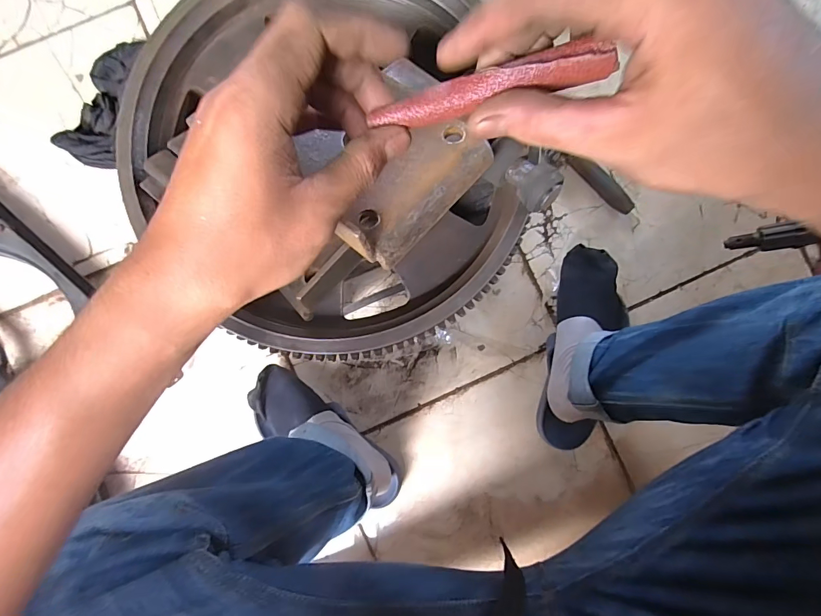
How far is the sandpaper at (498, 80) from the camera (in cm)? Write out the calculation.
Edges: (368, 119), (616, 52)
True size ≈ 10.5 cm
Size in pixels = √((616 − 368)² + (119 − 52)²) = 257 px
Focal length ≈ 410 px
Depth = focal length × true size ÷ size in pixels = 410 × 10.5 ÷ 257 = 16.8 cm
